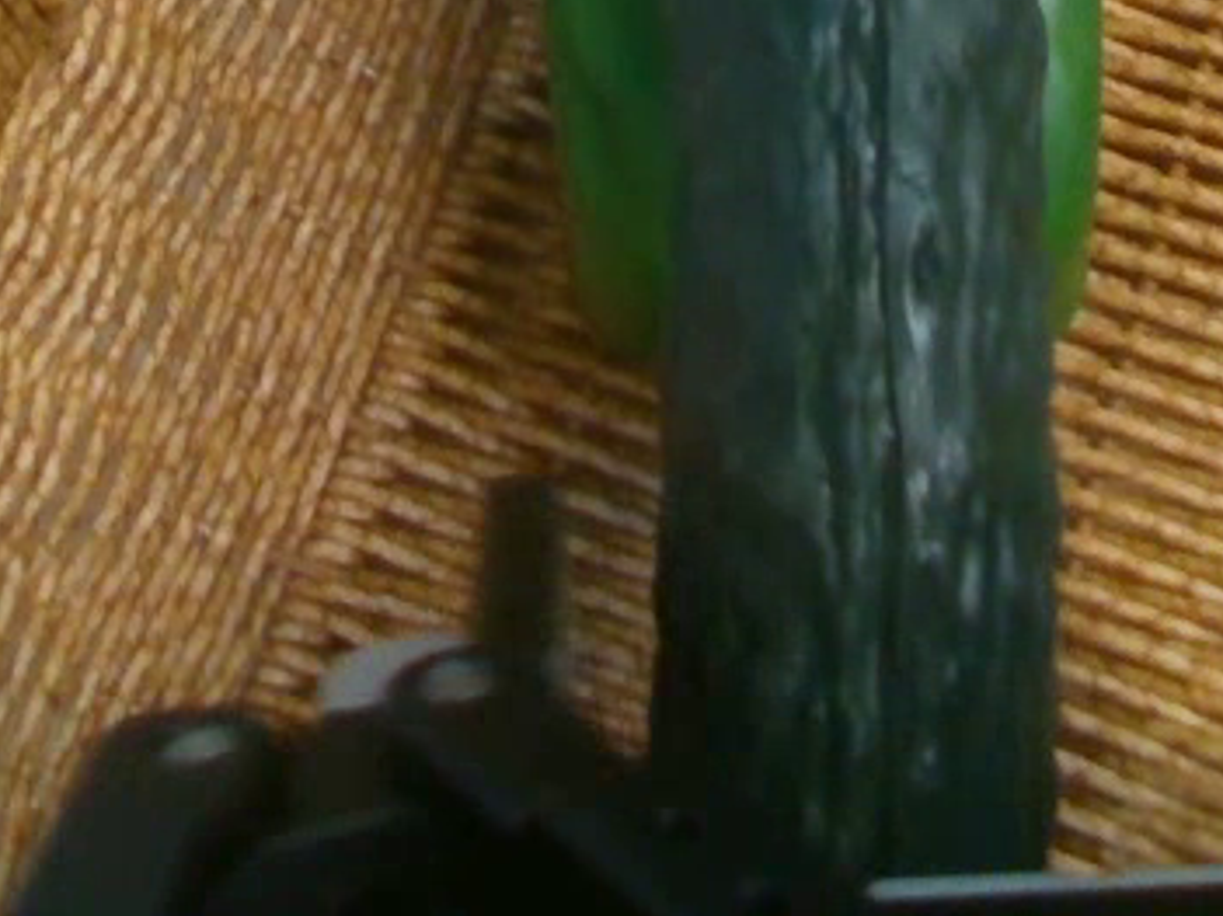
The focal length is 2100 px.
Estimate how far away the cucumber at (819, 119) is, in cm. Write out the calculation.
Physical span ≈ 3.1 cm
Edges: (676, 120), (1038, 119)
Span in the image = √((1038 − 676)² + (120 − 119)²) = 362 px
Depth = focal length × physical span ÷ span in the image = 2100 × 3.1 ÷ 362 = 18.0 cm
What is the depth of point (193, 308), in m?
0.256
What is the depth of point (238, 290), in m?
0.260
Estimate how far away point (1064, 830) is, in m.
0.239
